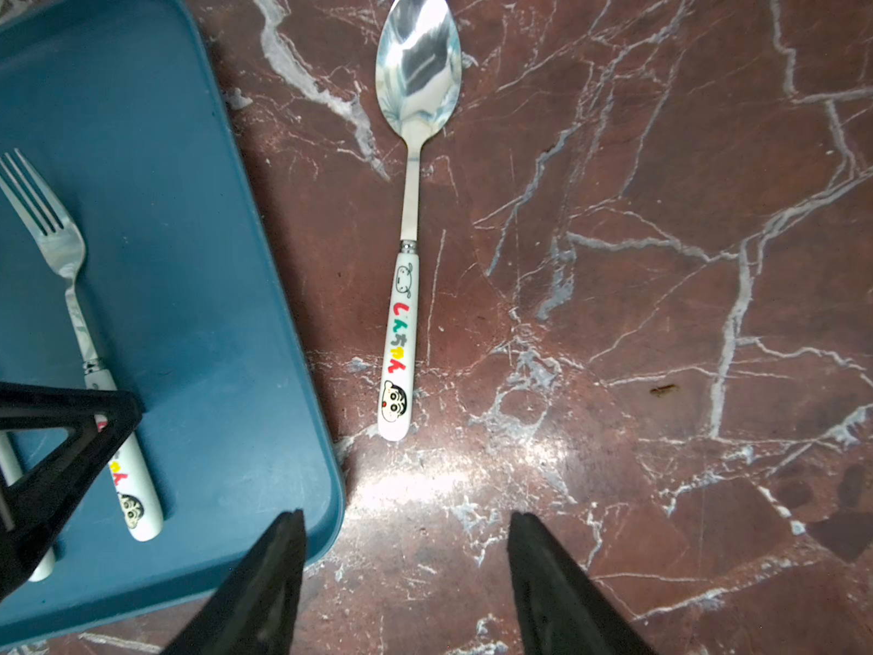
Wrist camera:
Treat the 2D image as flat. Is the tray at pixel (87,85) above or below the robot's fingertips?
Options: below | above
above
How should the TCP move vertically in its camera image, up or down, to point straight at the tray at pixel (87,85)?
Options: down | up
up
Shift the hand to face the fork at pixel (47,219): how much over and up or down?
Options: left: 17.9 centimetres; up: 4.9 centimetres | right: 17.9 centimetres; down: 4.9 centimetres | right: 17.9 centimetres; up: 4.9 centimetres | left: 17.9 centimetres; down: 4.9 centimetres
left: 17.9 centimetres; up: 4.9 centimetres
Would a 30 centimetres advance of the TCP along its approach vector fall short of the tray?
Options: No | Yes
No
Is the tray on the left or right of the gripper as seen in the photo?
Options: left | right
left
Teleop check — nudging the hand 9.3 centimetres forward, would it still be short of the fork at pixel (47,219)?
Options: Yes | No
Yes
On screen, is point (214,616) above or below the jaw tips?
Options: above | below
below
